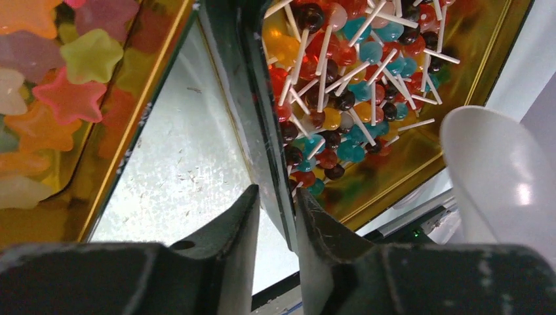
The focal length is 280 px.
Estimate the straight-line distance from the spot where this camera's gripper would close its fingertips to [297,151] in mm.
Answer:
46

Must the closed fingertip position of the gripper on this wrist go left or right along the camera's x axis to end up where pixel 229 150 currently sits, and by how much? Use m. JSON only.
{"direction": "left", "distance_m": 0.028}

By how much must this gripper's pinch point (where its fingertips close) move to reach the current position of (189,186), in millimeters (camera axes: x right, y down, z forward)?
(-53, -1, 22)

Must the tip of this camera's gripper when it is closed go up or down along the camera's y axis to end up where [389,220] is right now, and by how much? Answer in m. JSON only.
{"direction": "down", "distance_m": 0.073}

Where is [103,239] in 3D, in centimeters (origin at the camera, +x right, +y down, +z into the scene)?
(-10.1, 4.7, 16.0)

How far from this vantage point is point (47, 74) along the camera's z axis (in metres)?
0.095

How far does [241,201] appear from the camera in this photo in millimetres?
118

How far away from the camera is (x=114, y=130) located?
11.1 centimetres

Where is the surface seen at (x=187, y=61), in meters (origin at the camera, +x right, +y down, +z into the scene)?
(-0.043, -0.045, 0.129)

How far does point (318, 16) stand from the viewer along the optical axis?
135 millimetres

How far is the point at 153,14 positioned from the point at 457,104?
223mm

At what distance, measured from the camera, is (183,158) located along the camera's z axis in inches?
6.24

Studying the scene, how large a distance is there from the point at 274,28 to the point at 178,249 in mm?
111

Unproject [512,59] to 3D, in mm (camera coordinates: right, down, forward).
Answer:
(266, -113, 319)

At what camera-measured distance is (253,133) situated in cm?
12.6

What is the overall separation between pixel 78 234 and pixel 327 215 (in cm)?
8.4

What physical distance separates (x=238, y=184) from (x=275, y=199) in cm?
5.2

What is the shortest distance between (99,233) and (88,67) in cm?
9.8

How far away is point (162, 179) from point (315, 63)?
106mm

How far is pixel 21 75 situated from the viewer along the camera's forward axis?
0.302 ft

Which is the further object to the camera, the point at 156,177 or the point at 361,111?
the point at 361,111

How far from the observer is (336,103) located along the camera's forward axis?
0.181m

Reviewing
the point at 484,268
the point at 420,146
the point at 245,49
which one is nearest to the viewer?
the point at 484,268

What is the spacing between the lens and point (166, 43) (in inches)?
2.92

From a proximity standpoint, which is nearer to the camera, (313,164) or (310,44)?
(310,44)

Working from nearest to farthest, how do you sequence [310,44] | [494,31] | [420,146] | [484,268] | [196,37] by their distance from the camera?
[484,268]
[196,37]
[310,44]
[494,31]
[420,146]

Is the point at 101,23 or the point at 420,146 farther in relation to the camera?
the point at 420,146
